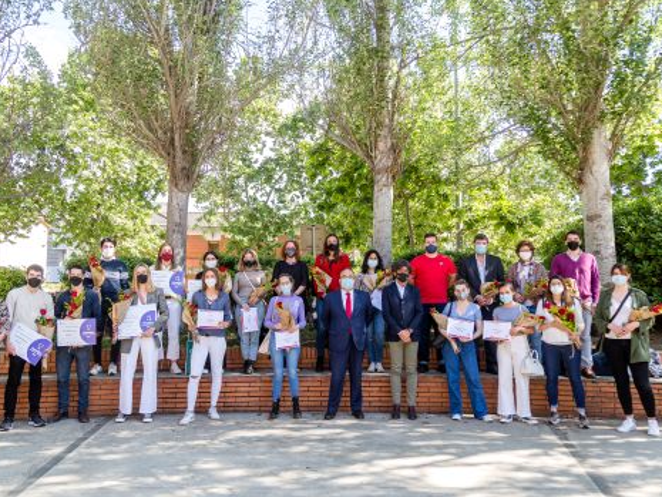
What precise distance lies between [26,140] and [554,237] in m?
11.4

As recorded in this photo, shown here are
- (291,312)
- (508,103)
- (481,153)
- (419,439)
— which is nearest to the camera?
(419,439)

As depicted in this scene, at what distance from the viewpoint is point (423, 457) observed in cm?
602

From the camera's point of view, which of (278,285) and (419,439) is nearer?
(419,439)

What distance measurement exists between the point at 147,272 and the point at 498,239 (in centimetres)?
1672

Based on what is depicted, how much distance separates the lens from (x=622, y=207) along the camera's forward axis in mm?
11567

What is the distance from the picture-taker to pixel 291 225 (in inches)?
744

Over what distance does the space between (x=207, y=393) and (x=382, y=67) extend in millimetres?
7175

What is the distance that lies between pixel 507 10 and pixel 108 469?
991cm

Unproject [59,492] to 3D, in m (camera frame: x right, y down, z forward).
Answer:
(-2.35, 2.10, 4.80)

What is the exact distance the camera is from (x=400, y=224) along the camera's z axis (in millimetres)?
19422

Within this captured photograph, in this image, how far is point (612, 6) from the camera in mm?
10125

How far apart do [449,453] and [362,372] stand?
2.43 metres

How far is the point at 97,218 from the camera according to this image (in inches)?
871

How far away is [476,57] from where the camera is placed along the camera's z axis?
12513 mm

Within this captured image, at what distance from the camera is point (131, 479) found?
5.18 m

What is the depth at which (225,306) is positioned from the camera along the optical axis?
26.1ft

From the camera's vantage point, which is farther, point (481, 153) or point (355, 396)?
point (481, 153)

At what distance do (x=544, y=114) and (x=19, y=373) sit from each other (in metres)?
9.47

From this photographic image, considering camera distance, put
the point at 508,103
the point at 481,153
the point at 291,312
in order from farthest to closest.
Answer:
the point at 481,153 > the point at 508,103 > the point at 291,312

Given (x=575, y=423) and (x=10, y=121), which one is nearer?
(x=575, y=423)

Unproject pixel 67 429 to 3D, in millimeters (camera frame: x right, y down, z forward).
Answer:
(-3342, 2295, 7077)

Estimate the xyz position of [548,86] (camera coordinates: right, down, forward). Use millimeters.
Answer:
(3831, -2860, 10418)
